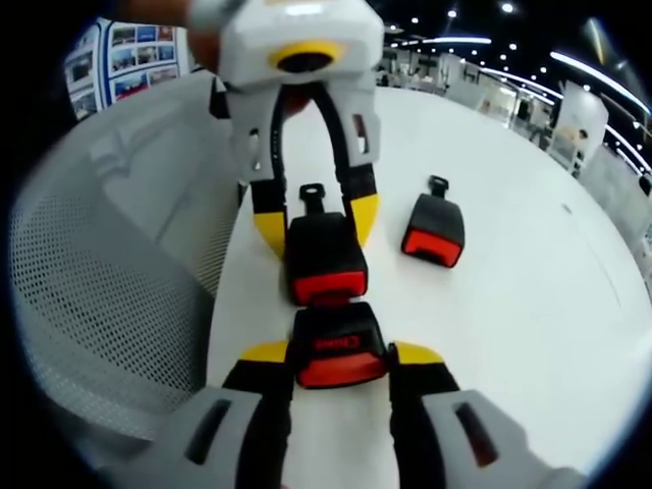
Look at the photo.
Report the depth value at pixel (307,114). Answer in a sentence.
As far as I can tell, pixel (307,114) is 52.4 cm from the camera.
What's the spatial distance between pixel (361,182) and pixel (307,114)? Answer in a sentence.
The 3D distance between pixel (361,182) and pixel (307,114) comes to 52.5 cm.
Compared with pixel (285,253), is pixel (358,270) farther from the camera? (yes/no)
no
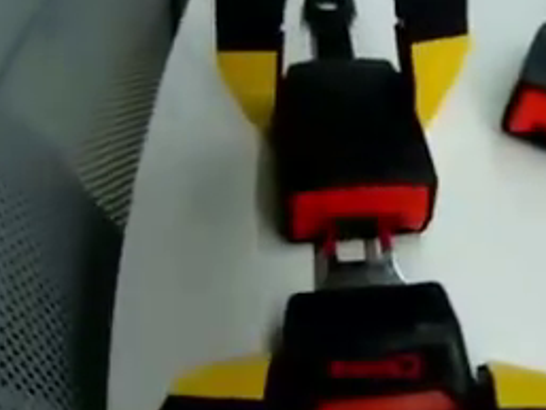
Report the depth value at pixel (479,100). Answer in a sentence.
As far as I can tell, pixel (479,100) is 18.3 cm from the camera.
What's the spatial distance between pixel (425,379) and pixel (468,347)? Answer in a sentence.
The 3D distance between pixel (425,379) and pixel (468,347) comes to 3.7 cm.
Compared with pixel (425,379), is pixel (496,166) farther from the camera? (yes/no)
yes
